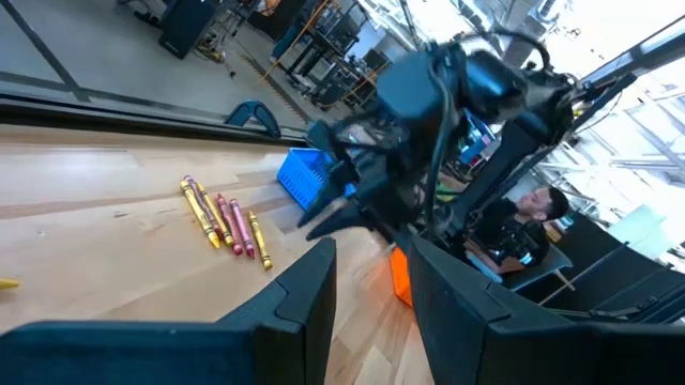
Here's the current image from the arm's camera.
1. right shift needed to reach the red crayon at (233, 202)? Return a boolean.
false
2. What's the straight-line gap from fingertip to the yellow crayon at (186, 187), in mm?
326 millimetres
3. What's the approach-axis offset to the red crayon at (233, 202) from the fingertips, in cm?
29.8 centimetres
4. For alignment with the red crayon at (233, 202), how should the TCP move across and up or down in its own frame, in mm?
left 147 millimetres; down 97 millimetres
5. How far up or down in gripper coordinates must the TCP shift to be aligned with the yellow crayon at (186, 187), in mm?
down 65 millimetres
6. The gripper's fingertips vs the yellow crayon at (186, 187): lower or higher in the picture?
lower
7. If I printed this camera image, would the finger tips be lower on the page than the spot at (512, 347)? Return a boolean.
false
